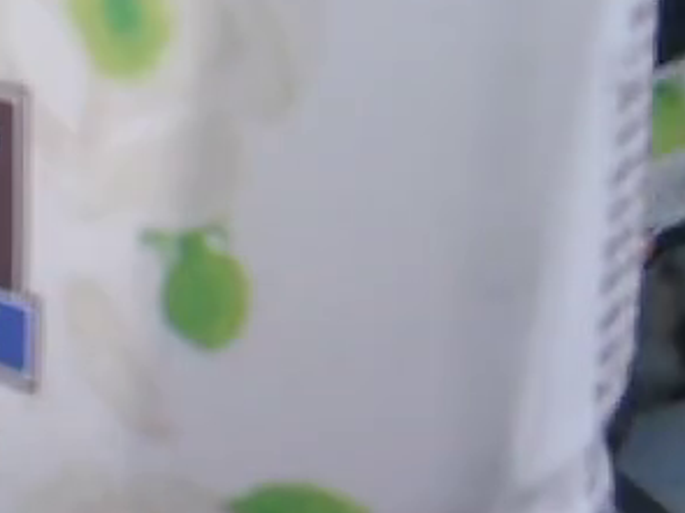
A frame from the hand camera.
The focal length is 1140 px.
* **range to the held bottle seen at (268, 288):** 8 cm
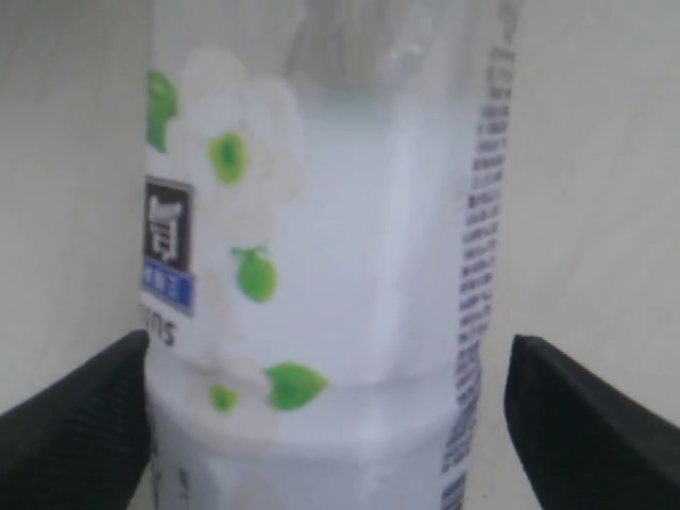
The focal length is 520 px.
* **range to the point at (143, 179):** 13 cm
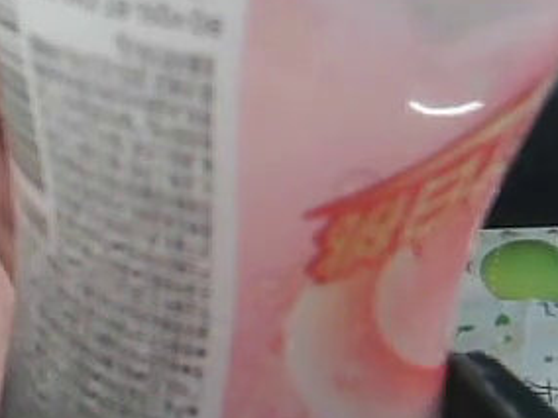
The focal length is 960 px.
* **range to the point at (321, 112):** 9 cm
